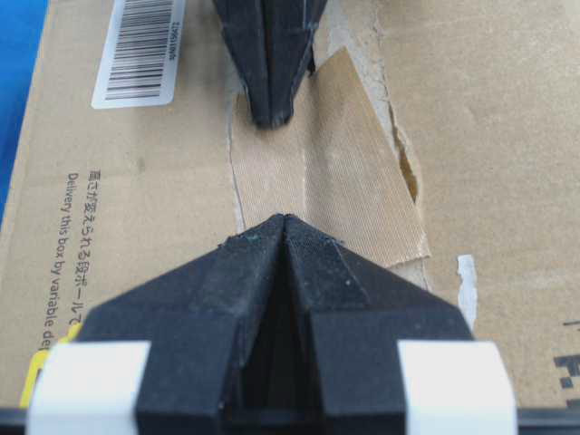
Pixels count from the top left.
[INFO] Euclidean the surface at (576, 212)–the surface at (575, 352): 3.6 centimetres
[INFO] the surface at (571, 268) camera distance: 14.0 centimetres
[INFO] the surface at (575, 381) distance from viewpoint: 13.0 centimetres
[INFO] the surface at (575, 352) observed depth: 13.2 centimetres
